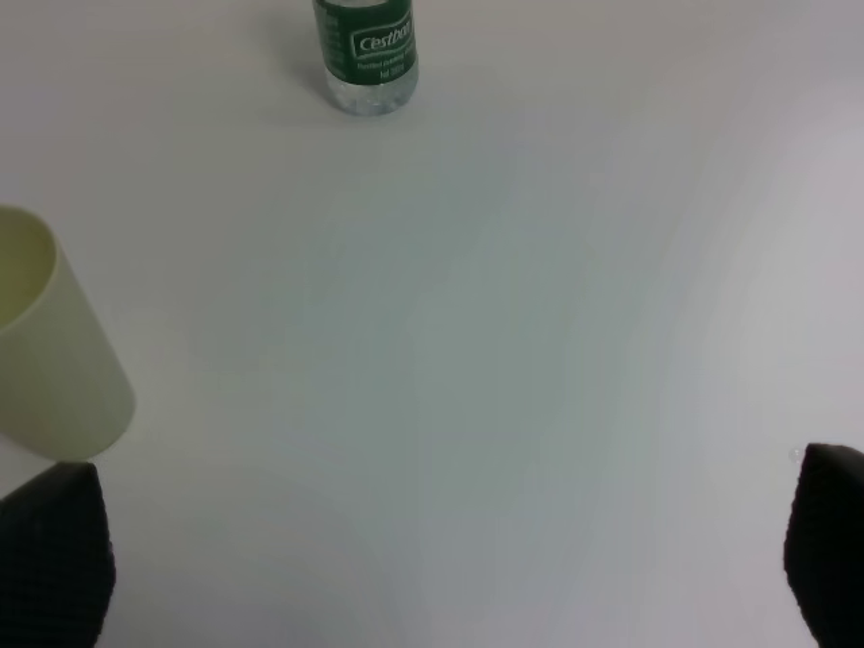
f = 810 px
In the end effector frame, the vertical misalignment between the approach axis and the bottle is 5.1 centimetres up.
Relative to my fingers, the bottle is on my left.
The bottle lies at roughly 47.0 centimetres from the camera.
